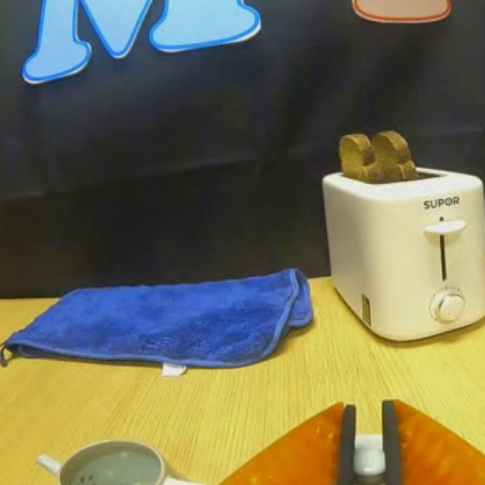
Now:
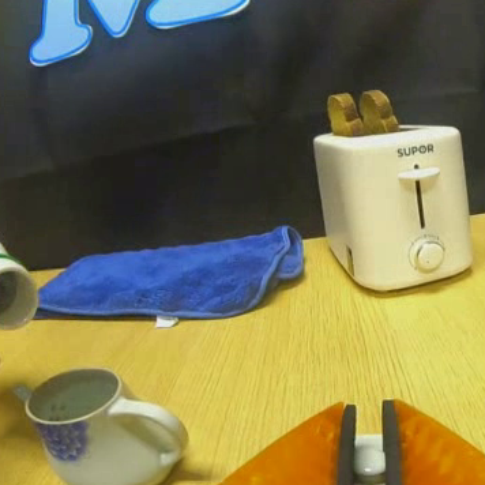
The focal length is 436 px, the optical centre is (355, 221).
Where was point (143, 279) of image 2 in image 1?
[145, 322]
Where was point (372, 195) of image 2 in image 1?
[395, 246]
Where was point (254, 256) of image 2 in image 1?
[264, 303]
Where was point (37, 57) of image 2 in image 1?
[31, 74]
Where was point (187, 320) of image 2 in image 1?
[196, 369]
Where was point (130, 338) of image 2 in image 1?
[136, 386]
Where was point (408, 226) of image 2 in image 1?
[430, 279]
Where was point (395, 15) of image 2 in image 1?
[407, 49]
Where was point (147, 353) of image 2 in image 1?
[159, 404]
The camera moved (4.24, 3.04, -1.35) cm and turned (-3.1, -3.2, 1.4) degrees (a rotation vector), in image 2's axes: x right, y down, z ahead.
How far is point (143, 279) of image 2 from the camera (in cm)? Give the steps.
In image 1: (145, 322)
Lens distortion: too large to triangulate
Depth ≈ 46.6 cm
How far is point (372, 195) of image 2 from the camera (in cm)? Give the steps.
In image 1: (395, 246)
Lens distortion: small
Corrected for the turn = (395, 246) rotated by (3.1, 3.2, -1.4) degrees = (420, 221)
Disparity in x = 420 - 372 = 48 px
Pixels from centre = 420 - 355 = 65 px
Depth = (focal length · move right - pixels from centre · move ahead) / disparity = (436 · 4.24 - 65 · (-1.35)) / 48 = (1848.64 - (-87.75)) / 48 = 1936.39 / 48 = 40.3 cm
